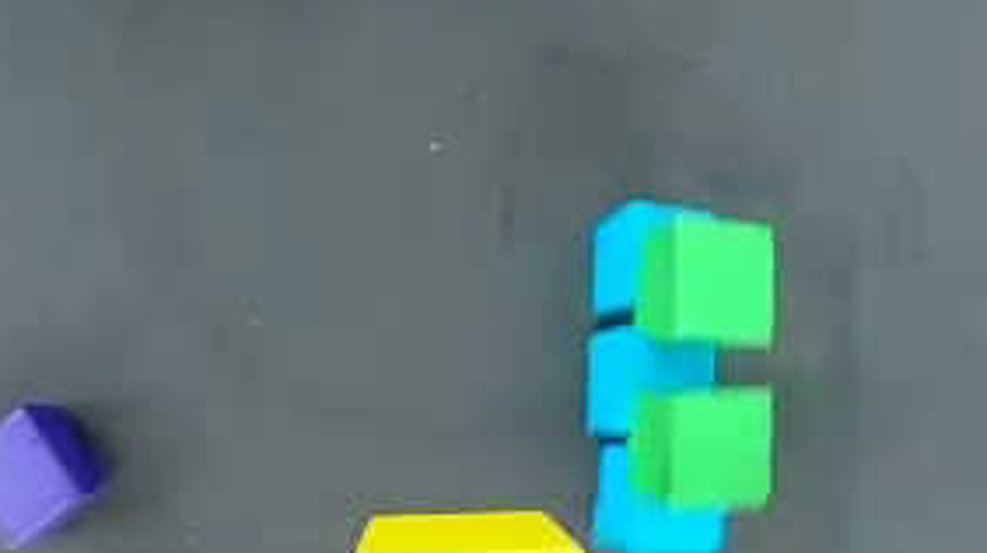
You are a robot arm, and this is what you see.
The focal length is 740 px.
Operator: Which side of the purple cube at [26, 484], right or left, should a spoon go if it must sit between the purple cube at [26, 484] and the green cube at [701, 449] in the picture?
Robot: right
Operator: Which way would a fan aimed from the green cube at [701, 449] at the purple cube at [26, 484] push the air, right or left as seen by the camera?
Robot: left
